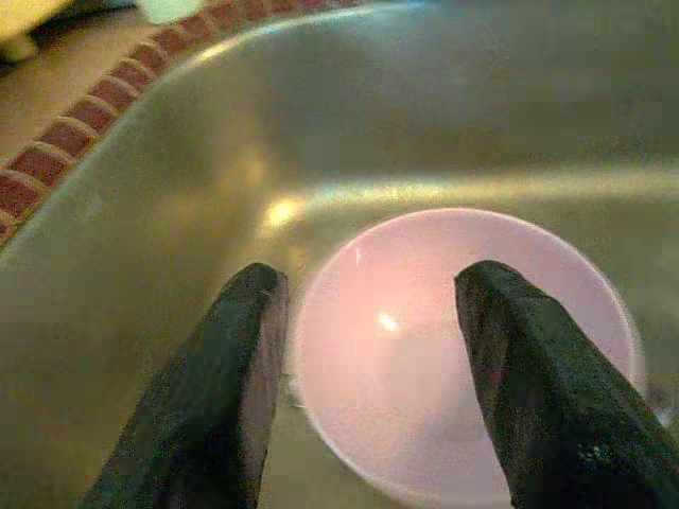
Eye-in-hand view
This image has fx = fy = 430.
Out of the spot at pixel (x=404, y=106) and the spot at pixel (x=529, y=53), closest to the camera is the spot at pixel (x=529, y=53).
Between the spot at pixel (x=96, y=292) and the spot at pixel (x=372, y=119), the one lying at greater depth is the spot at pixel (x=372, y=119).
Measured from the camera, the spot at pixel (x=238, y=79) is 26.0 cm away.
The spot at pixel (x=628, y=282) appears at a camera distance of 26.0 cm.
The camera sees the spot at pixel (x=243, y=15) at a depth of 25.6 cm.
